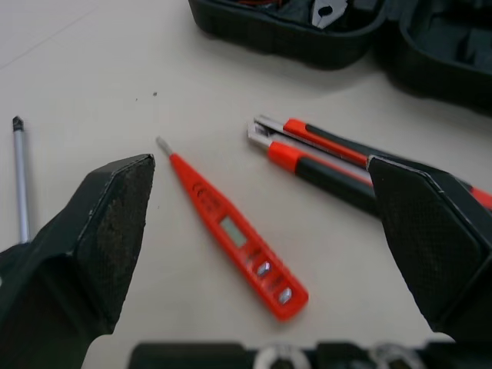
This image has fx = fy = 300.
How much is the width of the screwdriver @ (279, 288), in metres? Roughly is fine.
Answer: 0.02 metres or so.
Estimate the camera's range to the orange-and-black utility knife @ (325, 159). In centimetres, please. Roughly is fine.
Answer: I'd say 18 centimetres.
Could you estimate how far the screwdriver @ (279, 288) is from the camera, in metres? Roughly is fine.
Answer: The depth is 0.15 metres.
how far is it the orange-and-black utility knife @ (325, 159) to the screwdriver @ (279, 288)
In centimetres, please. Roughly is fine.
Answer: They're about 8 centimetres apart.
